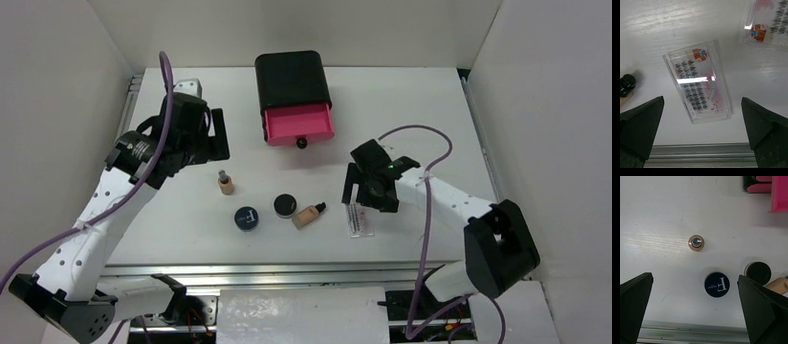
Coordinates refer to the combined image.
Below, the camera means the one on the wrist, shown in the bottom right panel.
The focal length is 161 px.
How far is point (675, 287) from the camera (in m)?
0.416
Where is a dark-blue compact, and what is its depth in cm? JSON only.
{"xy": [717, 284], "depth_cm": 39.5}
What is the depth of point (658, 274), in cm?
41.3
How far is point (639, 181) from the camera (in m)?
0.400
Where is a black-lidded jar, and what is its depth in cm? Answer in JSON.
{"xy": [758, 273], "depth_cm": 39.8}
